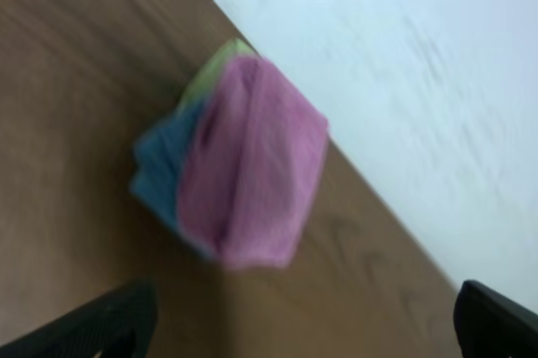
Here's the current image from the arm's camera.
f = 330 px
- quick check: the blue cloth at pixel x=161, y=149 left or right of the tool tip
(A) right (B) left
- B
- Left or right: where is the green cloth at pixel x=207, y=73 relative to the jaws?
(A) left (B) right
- A
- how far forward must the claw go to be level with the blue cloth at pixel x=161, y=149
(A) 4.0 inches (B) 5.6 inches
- B
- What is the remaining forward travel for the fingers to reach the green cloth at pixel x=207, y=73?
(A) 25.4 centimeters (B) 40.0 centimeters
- A
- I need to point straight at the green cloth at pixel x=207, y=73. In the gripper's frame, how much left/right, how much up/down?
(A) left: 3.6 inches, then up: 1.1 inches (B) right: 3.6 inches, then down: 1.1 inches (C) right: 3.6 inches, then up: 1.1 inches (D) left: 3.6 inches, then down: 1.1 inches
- A
